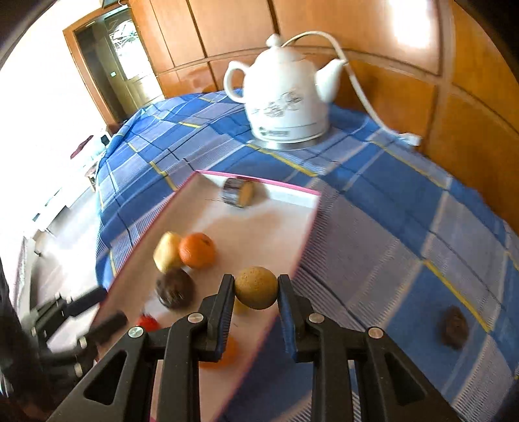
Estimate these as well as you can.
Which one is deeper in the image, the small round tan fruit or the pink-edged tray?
The pink-edged tray.
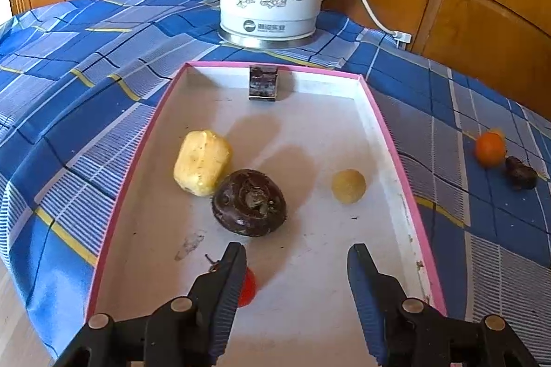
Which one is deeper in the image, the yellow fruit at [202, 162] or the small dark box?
The small dark box.
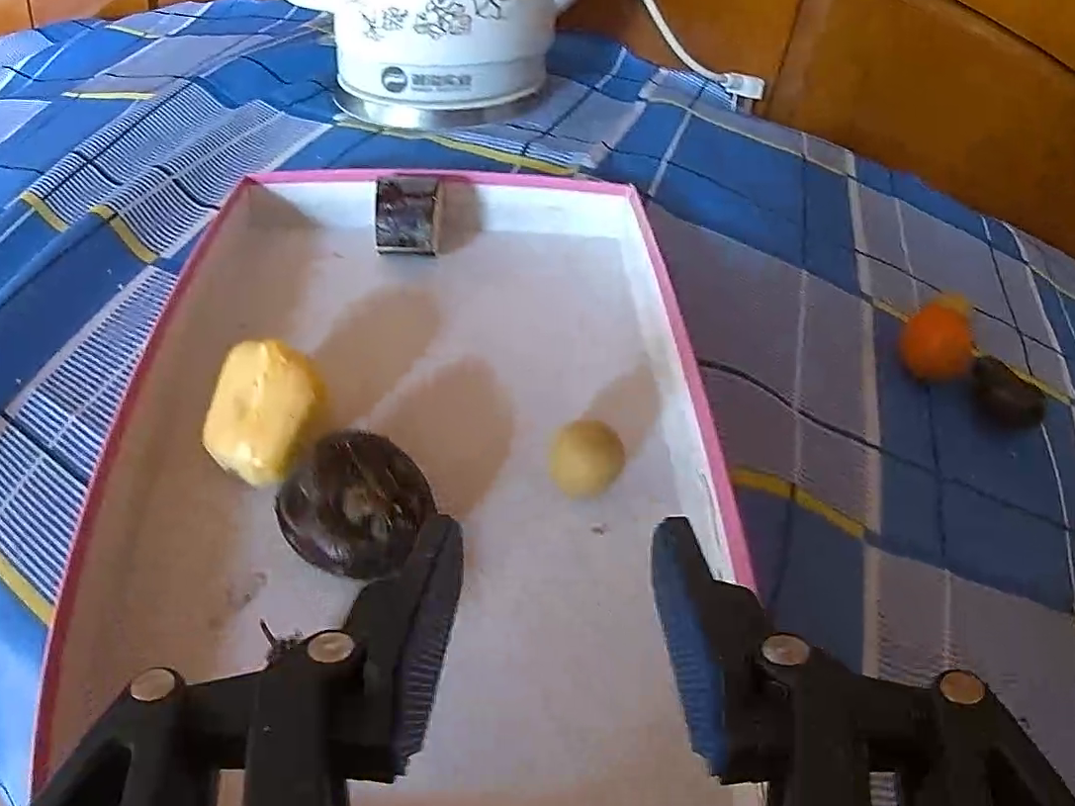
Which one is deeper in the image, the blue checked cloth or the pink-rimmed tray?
The blue checked cloth.
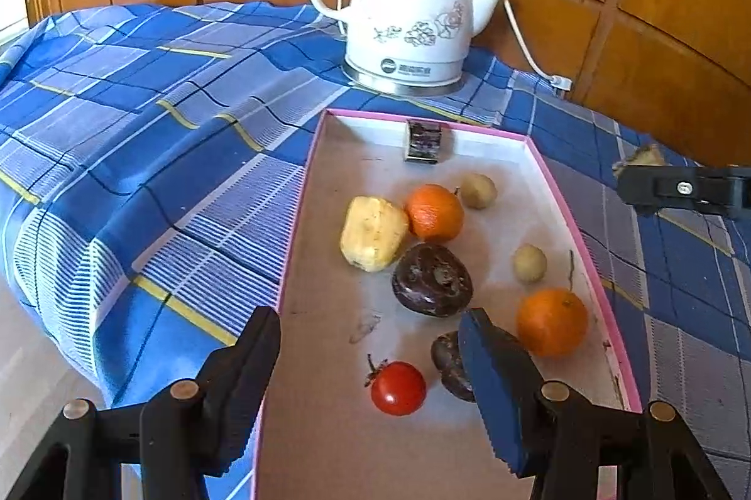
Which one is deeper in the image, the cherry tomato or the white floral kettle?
The white floral kettle.
